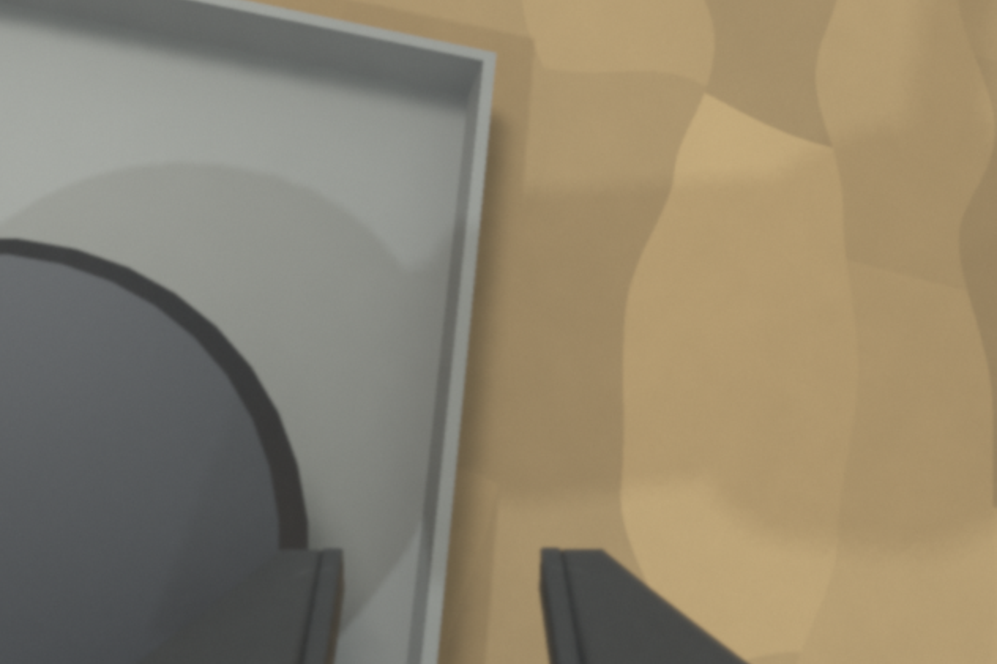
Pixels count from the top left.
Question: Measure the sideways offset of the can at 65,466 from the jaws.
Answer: Left by 46 mm.

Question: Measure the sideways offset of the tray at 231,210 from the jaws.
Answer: Left by 37 mm.

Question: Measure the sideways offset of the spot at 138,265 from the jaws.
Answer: Left by 52 mm.

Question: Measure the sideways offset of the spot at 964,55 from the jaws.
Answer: Right by 122 mm.

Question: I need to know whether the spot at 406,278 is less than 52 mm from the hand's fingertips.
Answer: No.

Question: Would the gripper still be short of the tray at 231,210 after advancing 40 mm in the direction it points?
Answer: Yes.

